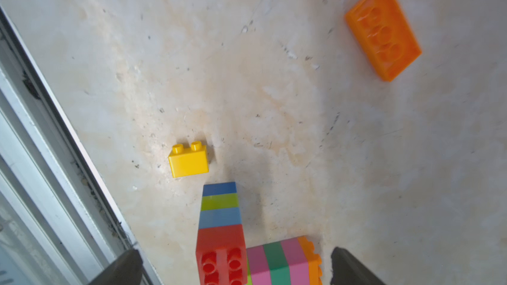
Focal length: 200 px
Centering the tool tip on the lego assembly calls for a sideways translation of 4.1cm right.
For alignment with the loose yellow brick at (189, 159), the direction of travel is left.
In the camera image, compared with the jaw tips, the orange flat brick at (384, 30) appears higher.
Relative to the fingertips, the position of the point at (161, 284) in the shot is lower.
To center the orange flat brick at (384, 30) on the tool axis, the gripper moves 11.1cm right and 8.9cm up.
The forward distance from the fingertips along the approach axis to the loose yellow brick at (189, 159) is 8.1cm.
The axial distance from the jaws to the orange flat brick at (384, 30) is 11.0cm.
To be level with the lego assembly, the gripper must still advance 5.9cm.
